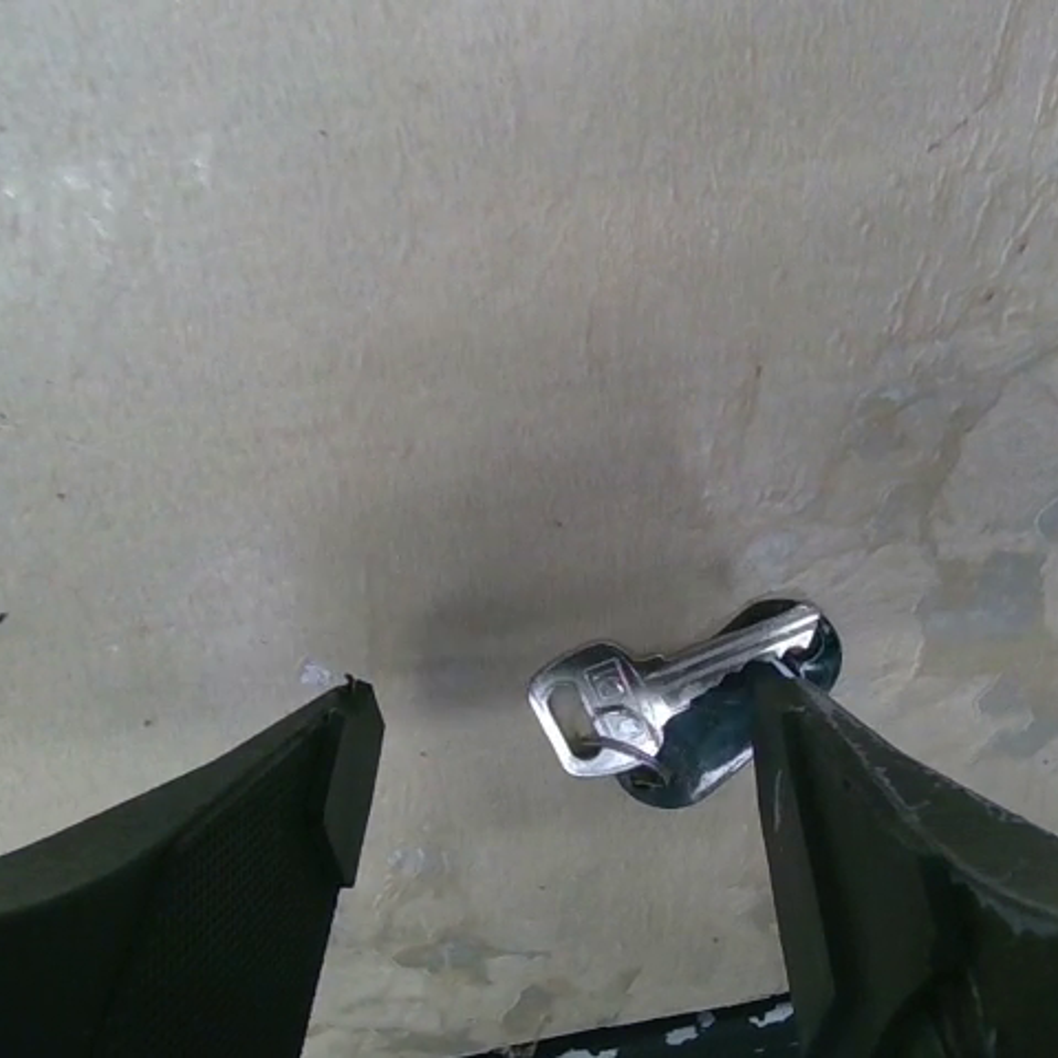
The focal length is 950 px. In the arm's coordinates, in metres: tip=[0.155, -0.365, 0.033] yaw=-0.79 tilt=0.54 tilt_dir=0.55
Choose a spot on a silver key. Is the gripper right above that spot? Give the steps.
Silver key: at (605, 695)
Going straight down, the gripper lands at: (560, 637)
Error right in the picture ≈ 0.009 m
Error up in the picture ≈ -0.011 m
Picture right, in the arm's axes = (cos(yaw), sin(yaw)) = (cos(-0.79), sin(-0.79)) = (0.704, -0.710)
Picture up, in the arm's axes = (-sin(yaw), cos(yaw)) = (0.710, 0.704)
Move = error right × picture right + error up × picture up = 0.009 × (0.704, -0.710) + (-0.011) × (0.710, 0.704) = (-0.001, -0.014) m
Target = tip + move = (0.155, -0.365) + (-0.001, -0.014) = (0.154, -0.379) m
Length of the move = √((-0.001)² + (-0.014)²) = 0.014 m
Lined up (within 0.02 m)? 0.014 < 0.02, so yes
